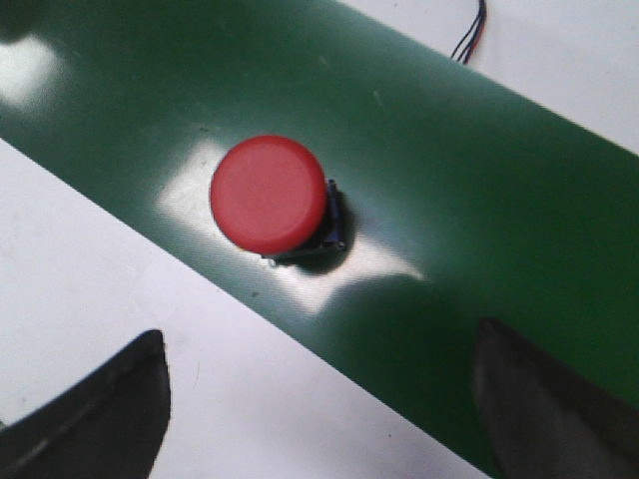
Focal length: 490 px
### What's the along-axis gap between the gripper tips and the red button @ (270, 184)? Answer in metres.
approx. 0.04 m

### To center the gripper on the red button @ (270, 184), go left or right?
left

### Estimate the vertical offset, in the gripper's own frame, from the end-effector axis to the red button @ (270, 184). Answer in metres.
0.03 m up

